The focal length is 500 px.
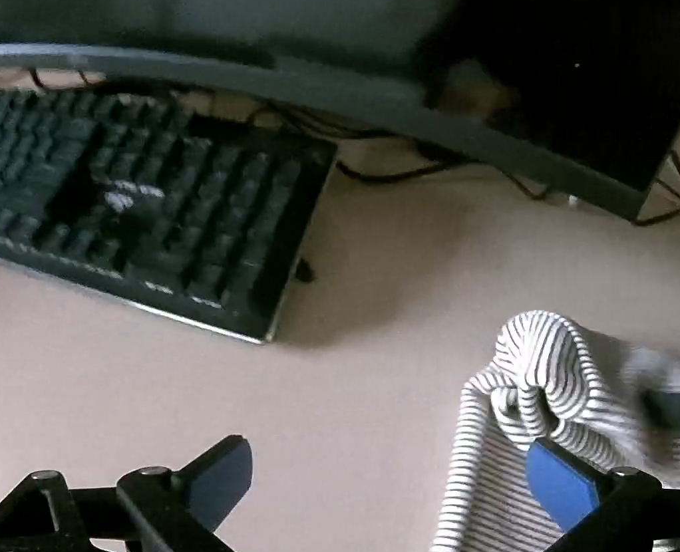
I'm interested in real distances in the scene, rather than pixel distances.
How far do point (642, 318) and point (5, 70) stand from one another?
0.536 meters

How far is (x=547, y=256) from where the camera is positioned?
0.335 metres

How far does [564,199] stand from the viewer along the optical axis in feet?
1.279

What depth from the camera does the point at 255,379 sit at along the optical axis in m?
0.238

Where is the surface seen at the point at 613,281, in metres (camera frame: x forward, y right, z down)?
(0.330, 0.201, 0.001)

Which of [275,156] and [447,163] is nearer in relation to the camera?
[275,156]

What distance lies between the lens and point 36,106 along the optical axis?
0.290 metres

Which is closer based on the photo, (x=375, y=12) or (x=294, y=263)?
(x=375, y=12)

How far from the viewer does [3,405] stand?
204 millimetres

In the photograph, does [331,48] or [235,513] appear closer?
[235,513]

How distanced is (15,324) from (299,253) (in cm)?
16.8

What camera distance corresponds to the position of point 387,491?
206 millimetres

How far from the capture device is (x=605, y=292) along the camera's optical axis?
320 mm

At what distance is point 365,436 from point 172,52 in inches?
9.24

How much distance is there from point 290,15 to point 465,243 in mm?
187

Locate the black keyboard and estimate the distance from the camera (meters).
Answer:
(108, 205), 0.260 meters

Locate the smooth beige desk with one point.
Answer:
[132, 388]

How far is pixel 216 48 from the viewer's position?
0.823 ft

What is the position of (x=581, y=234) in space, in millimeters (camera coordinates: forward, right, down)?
(361, 189, -36)
